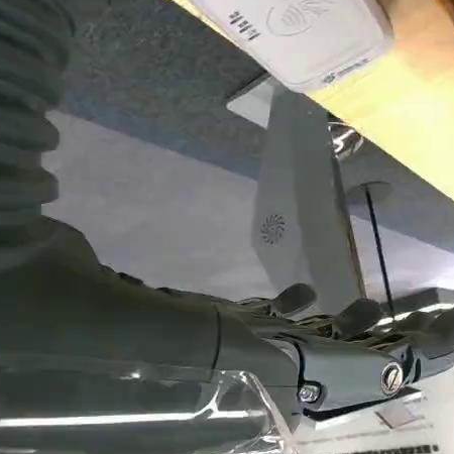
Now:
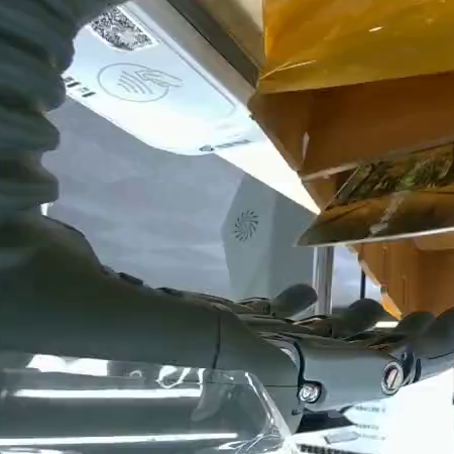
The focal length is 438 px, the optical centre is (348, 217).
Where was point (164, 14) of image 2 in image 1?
out of view
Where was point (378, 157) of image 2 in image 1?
out of view
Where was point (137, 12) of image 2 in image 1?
out of view
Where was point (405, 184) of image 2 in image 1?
out of view
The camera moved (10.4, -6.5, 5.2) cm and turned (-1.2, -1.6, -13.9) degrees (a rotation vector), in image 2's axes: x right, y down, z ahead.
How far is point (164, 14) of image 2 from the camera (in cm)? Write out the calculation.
Same point in image 1: out of view, so can't triangulate
Estimated depth ≈ 16.8 cm
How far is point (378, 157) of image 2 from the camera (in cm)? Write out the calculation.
Same point in image 1: out of view, so can't triangulate
Estimated depth ≈ 14.7 cm
